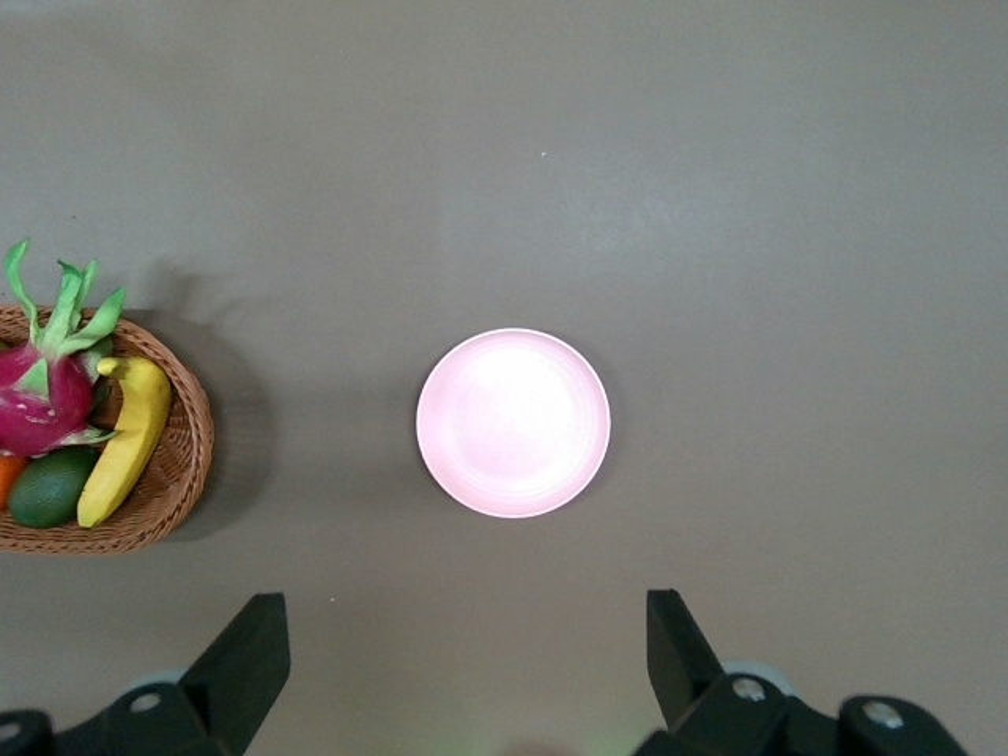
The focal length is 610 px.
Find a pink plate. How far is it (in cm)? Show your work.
Location: (514, 422)
Endpoints: (416, 423), (610, 423)
Size in pixels = 610 - 416 = 194 px
Real size: about 19.6 cm
Distance = focal length * real size / size in pixels = 610 * 19.6 / 194 = 61.6 cm
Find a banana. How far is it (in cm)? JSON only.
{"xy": [123, 441], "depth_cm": 59.7}
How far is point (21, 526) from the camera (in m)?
0.61
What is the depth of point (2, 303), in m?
0.62
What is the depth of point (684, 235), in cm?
61.1
